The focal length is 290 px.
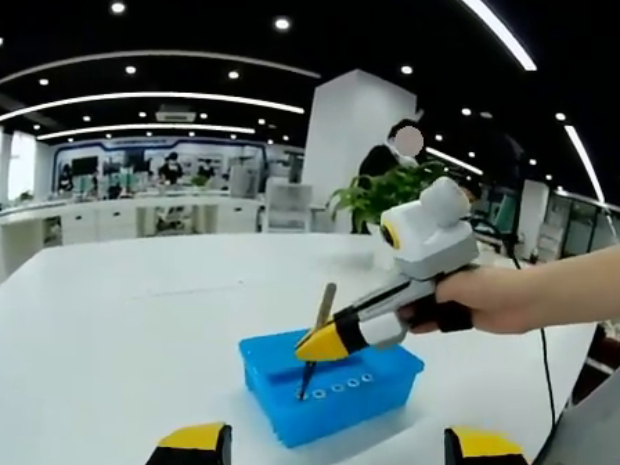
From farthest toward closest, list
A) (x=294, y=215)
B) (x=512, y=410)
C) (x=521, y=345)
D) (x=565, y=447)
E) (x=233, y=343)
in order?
(x=294, y=215) → (x=521, y=345) → (x=233, y=343) → (x=512, y=410) → (x=565, y=447)

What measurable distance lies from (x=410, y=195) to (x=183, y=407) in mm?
674

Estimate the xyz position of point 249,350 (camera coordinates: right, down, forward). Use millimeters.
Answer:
(-66, 122, 286)

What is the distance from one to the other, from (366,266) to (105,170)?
5592mm

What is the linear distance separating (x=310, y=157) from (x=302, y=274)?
3301mm

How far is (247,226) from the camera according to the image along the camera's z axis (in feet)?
9.444

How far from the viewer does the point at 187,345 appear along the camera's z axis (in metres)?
0.351

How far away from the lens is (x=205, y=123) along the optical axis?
4.933m

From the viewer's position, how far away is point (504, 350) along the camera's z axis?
0.392 metres

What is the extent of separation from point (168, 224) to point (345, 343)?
4525 millimetres

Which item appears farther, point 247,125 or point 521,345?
point 247,125

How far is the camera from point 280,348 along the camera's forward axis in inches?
11.99

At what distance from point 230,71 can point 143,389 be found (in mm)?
4423

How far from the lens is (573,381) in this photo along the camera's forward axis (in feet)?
0.930

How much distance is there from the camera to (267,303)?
517mm

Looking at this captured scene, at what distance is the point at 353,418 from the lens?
233 millimetres

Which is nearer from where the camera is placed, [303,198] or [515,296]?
[515,296]

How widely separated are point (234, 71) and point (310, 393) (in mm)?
4373

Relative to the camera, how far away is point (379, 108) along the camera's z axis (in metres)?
3.236

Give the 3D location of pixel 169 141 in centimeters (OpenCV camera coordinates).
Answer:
(-258.8, -176.3, 479.5)

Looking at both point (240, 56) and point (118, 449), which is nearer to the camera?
point (118, 449)

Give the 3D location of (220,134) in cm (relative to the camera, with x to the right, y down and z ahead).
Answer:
(-165.6, -184.8, 504.8)

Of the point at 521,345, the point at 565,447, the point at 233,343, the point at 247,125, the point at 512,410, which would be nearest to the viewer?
the point at 565,447
